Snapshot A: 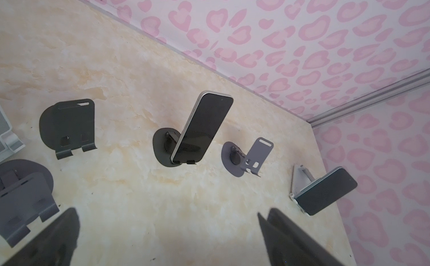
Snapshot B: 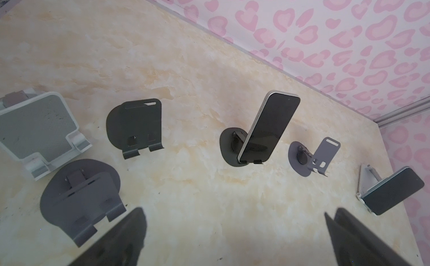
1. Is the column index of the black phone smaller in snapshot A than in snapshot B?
Yes
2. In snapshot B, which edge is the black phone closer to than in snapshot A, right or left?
Right
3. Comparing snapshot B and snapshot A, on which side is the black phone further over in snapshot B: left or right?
Right
